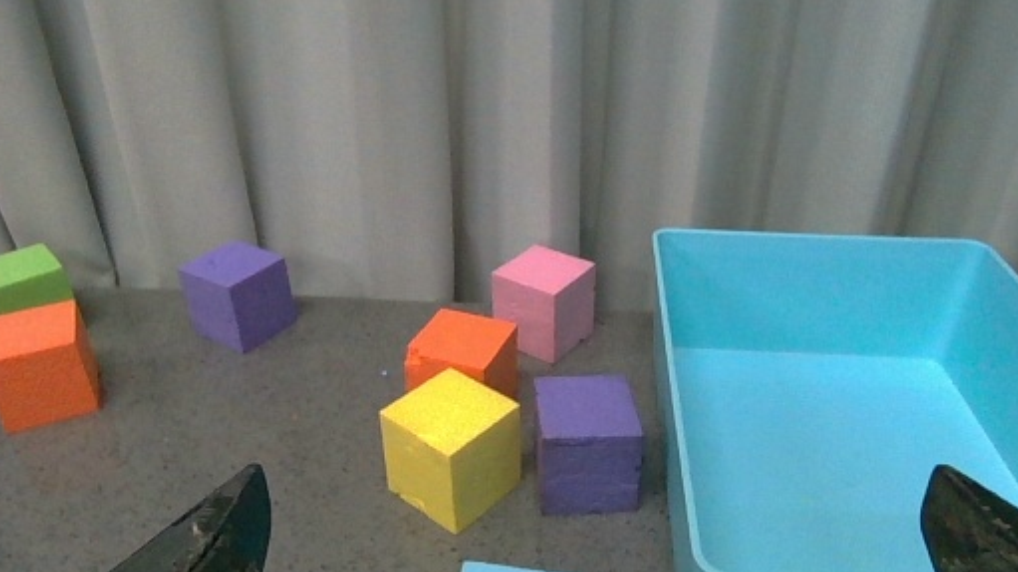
Which is more close to camera, the pink cube located at x=542, y=289 or the yellow cube located at x=449, y=437?
=> The yellow cube sits closer.
Would the pink cube located at x=542, y=289 go between two walls 17 centimeters apart? Write 1 for yes and 0 for no.
=> 1
To pick up the yellow cube located at x=449, y=437, how wide is it across?
=> The yellow cube located at x=449, y=437: about 9.2 centimeters.
Give an estimate of the distance between the teal bin located at x=829, y=367 and the orange cube located at x=38, y=363.
=> Roughly 57.4 centimeters in a straight line.
